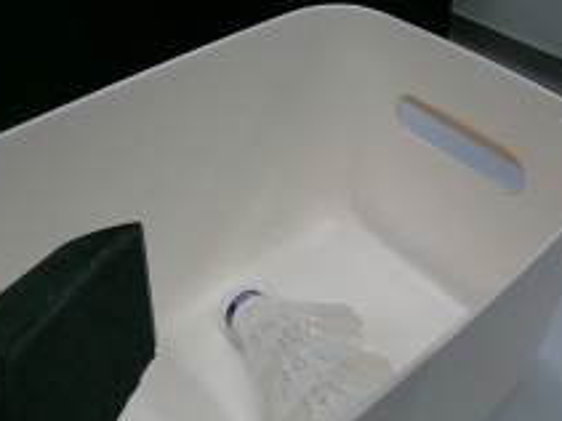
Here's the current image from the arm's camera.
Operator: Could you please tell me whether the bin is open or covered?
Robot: The bin is open at the top, with no lid on it.
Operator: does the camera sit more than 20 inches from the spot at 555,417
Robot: no
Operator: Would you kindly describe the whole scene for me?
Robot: The camera looks down into a white, smooth-sided bin with rounded corners and an oval slot cut into one wall. A white feathered shuttlecock with a blue band lies on its side at the bottom. A dark green, angular shape, which may be part of the gripper, comes in from the left, and the area behind the bin is mostly black.
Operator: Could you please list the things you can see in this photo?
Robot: I can see a white bin with a handle slot, a white shuttlecock, and a dark green angular object at the left edge.
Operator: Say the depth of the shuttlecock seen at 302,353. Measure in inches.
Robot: 10.8 inches
